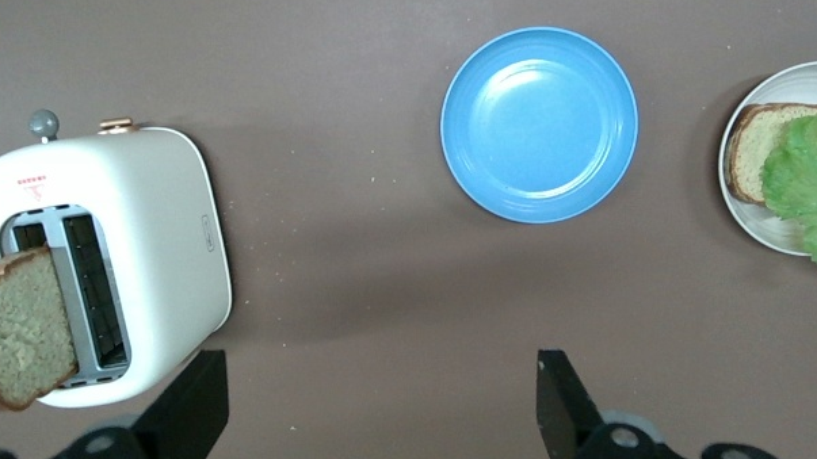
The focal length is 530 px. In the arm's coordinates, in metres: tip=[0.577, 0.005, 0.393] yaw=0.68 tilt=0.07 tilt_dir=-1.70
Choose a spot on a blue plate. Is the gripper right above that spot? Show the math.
Blue plate: pixel (541, 115)
Spot straight below the gripper: (427, 169)
Offset right in the image: about 0.119 m
Offset up in the image: about 0.054 m
Image right, in the arm's axes = (cos(yaw), sin(yaw)) = (cos(0.68), sin(0.68)) = (0.778, 0.629)
Image up, in the arm's axes = (-sin(yaw), cos(yaw)) = (-0.629, 0.778)
Move = offset right * image right + offset up * image up = 0.119 * (0.778, 0.629) + 0.054 * (-0.629, 0.778) = (0.059, 0.117) m
New position = tip + move = (0.577, 0.005) + (0.059, 0.117) = (0.636, 0.122) m
Distance to move = sqrt(0.059^2 + 0.117^2) = 0.131 m
Lined up (within 0.02 m)? 0.131 >= 0.02, so no
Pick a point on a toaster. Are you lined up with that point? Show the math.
Toaster: pixel (119, 199)
Spot straight below the gripper: (427, 169)
Offset right in the image: about -0.238 m
Offset up in the image: about 0.003 m
Image right, in the arm's axes = (cos(yaw), sin(yaw)) = (cos(0.68), sin(0.68)) = (0.778, 0.629)
Image up, in the arm's axes = (-sin(yaw), cos(yaw)) = (-0.629, 0.778)
Move = offset right * image right + offset up * image up = -0.238 * (0.778, 0.629) + 0.003 * (-0.629, 0.778) = (-0.187, -0.147) m
New position = tip + move = (0.577, 0.005) + (-0.187, -0.147) = (0.390, -0.142) m
Distance to move = sqrt((-0.187)^2 + (-0.147)^2) = 0.238 m
Lined up (within 0.02 m)? 0.238 >= 0.02, so no
